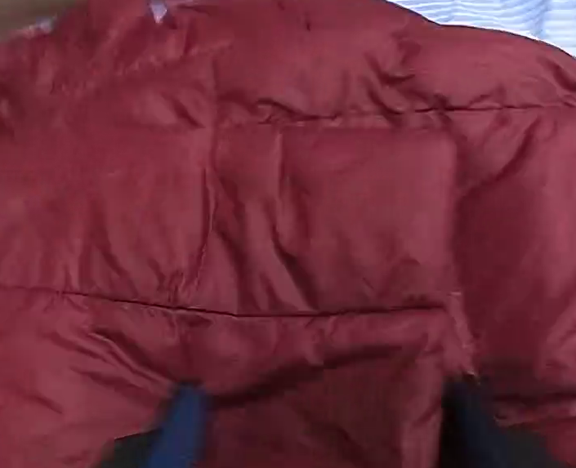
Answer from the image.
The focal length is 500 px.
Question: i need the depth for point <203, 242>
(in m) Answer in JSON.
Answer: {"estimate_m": 0.145}

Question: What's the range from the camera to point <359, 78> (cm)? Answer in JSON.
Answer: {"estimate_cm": 15.1}

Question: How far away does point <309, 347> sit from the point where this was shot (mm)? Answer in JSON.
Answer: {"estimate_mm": 125}

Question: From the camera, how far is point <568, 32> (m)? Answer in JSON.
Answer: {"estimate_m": 0.195}

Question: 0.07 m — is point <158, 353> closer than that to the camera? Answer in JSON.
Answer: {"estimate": false}

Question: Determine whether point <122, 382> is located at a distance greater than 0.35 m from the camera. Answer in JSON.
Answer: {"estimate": false}

